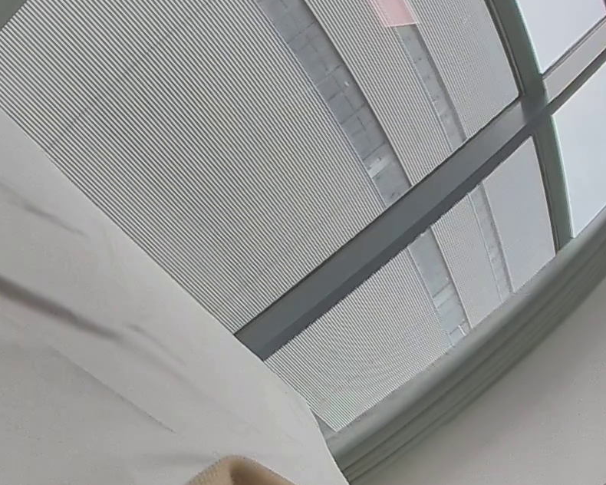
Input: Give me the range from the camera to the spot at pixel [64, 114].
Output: Close to 97.8 centimeters.
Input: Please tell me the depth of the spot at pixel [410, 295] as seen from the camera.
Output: It's about 168.2 centimeters away.
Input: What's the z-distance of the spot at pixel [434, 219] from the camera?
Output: I'd say 154.9 centimeters.
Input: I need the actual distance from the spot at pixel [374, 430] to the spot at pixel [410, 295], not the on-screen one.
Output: My estimate is 65.8 centimeters.
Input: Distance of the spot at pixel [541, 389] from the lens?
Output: It's roughly 186.3 centimeters from the lens.
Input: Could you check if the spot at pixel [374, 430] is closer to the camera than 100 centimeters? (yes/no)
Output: No
